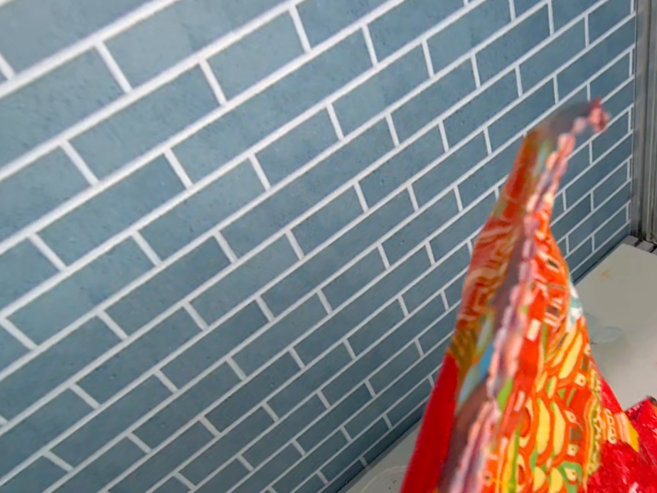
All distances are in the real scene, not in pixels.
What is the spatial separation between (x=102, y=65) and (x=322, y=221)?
23.0 cm

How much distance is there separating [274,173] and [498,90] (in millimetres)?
297

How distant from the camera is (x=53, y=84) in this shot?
0.401 metres

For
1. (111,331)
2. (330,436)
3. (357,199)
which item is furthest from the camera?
(330,436)

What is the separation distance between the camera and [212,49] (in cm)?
43.9

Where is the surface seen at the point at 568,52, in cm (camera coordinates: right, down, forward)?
(31.2, -23.0, 62.1)

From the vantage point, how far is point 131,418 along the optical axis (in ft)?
1.684

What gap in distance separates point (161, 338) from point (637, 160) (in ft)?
2.507

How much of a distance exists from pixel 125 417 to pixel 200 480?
0.136 meters

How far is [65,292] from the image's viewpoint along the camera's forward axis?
445 mm

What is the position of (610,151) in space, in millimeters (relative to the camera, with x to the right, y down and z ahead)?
(446, -137, 730)

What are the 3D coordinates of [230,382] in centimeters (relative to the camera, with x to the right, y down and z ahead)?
(-11.0, 14.9, 55.3)

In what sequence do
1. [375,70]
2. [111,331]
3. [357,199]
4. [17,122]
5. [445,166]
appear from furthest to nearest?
[445,166] → [357,199] → [375,70] → [111,331] → [17,122]

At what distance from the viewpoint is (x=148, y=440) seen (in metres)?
0.532

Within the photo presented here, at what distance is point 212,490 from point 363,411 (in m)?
0.222

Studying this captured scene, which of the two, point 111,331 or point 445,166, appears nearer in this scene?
point 111,331

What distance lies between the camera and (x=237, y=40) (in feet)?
1.459

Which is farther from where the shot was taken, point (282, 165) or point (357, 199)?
point (357, 199)

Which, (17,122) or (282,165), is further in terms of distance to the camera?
(282,165)

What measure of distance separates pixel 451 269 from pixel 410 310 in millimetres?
79

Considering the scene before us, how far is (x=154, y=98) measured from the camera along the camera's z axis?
43.0cm

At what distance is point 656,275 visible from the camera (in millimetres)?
729

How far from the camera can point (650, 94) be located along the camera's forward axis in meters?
0.702
